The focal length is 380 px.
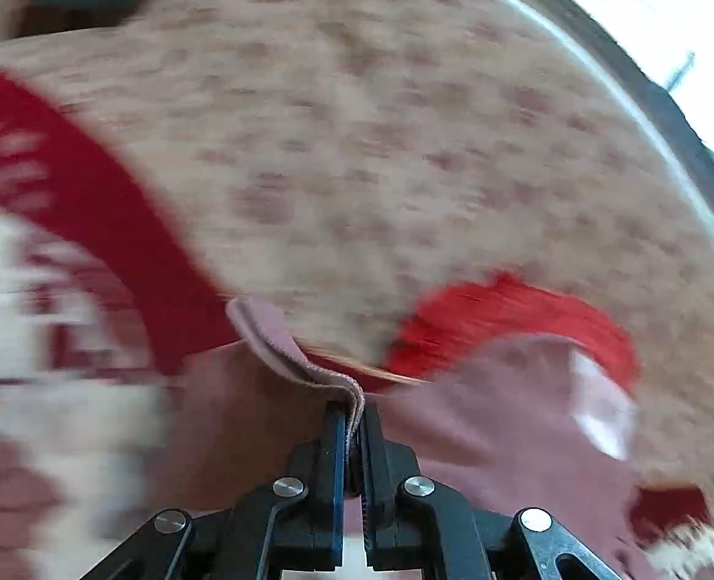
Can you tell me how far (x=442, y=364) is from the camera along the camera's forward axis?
1.189 feet

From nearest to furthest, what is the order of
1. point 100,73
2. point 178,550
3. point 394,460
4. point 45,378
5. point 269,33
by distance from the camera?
point 178,550 → point 394,460 → point 45,378 → point 100,73 → point 269,33

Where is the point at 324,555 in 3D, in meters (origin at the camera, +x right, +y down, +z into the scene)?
(-0.007, 0.054, 0.063)

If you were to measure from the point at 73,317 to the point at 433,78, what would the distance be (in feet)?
1.526

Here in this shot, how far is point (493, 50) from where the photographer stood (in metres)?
0.413

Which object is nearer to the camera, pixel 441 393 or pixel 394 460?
pixel 394 460

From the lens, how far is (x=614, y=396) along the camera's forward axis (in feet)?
1.246

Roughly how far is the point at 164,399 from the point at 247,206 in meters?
0.247

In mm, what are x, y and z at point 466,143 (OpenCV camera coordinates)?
(140, -191, 447)

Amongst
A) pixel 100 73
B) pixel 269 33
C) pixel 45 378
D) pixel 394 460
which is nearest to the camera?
pixel 394 460

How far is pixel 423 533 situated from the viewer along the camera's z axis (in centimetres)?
6.7

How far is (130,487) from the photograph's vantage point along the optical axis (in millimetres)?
161

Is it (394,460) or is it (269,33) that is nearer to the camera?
(394,460)

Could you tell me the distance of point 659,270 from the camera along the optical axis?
47.5cm

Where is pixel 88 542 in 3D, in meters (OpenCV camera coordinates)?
(-0.139, 0.126, 0.124)

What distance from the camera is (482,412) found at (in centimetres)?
31.4

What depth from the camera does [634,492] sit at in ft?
1.422

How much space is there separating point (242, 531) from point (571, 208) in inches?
20.89

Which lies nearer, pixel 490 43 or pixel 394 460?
pixel 394 460

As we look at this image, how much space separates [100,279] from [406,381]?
26.7 centimetres

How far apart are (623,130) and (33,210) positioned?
2.265 feet

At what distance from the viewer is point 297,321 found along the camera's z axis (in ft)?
1.372

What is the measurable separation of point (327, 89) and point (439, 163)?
16.7 centimetres
